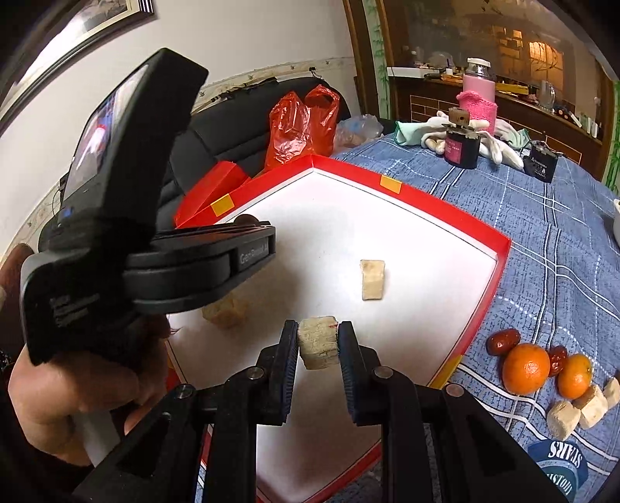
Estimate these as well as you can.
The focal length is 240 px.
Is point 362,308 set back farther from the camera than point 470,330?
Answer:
yes
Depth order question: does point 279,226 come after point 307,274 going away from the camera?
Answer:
yes
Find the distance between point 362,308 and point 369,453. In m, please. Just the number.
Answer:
0.096
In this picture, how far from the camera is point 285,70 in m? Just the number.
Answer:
1.069
